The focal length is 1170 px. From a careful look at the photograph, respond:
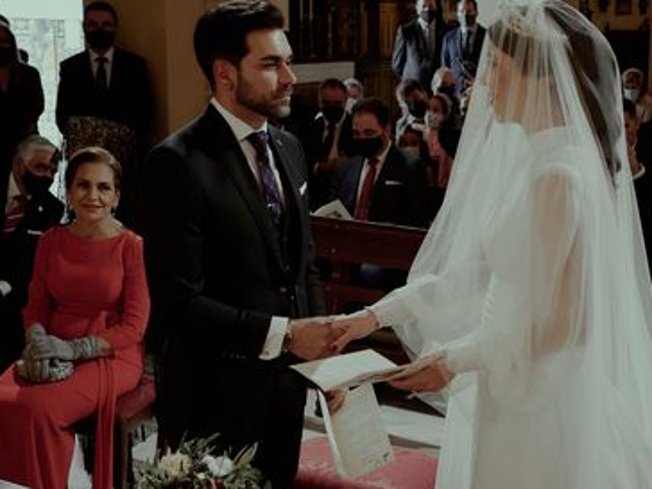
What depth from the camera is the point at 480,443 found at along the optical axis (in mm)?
2708

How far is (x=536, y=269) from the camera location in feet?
8.48

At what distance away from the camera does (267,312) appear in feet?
9.87

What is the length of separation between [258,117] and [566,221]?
2.81 ft

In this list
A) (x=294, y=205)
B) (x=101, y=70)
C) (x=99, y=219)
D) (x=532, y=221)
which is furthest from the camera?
(x=101, y=70)

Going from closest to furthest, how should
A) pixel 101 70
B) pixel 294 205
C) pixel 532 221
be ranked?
pixel 532 221, pixel 294 205, pixel 101 70

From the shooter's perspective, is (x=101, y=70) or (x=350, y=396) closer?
(x=350, y=396)

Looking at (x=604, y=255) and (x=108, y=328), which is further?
(x=108, y=328)

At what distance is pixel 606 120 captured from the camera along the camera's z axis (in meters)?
2.75

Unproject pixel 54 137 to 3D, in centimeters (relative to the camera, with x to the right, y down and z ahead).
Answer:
(-223, -88, 990)

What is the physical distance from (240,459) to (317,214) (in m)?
3.58

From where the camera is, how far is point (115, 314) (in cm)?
437

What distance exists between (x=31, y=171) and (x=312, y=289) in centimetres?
240

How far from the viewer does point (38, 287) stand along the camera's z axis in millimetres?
4336

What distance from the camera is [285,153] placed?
3.14 meters

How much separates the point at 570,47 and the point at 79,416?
229 cm

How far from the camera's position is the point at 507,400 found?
264 centimetres

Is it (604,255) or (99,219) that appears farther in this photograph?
(99,219)

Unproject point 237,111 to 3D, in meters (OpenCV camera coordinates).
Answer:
(-0.22, -0.33, 2.95)

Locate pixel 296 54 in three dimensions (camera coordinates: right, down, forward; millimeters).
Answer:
(-326, -2133, 13306)

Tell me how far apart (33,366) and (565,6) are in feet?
7.59

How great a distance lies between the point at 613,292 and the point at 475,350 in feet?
1.22

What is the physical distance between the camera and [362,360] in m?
2.73
